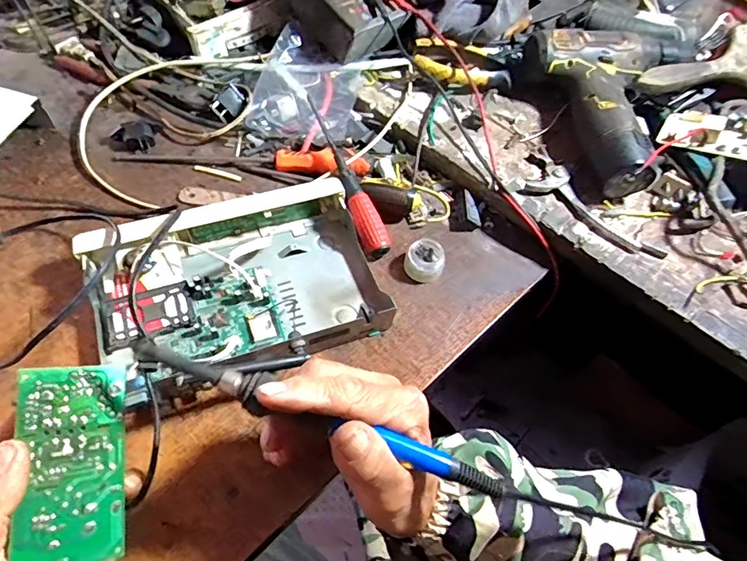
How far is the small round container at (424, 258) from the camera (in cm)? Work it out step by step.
Endpoints: (424, 238), (424, 283)
Real span ≈ 4.0 cm
Apparent span = 283 - 238 = 45 px
Focal length ≈ 480 px
Depth = focal length × real span / apparent span = 480 × 4.0 / 45 = 42.7 cm
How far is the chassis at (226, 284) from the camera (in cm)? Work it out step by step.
Endpoints: (95, 321), (368, 260)
Real span ≈ 22.7 cm
Apparent span = √((368 - 95)² + (321 - 260)²) = 280 px
Depth = focal length × real span / apparent span = 480 × 22.7 / 280 = 38.9 cm
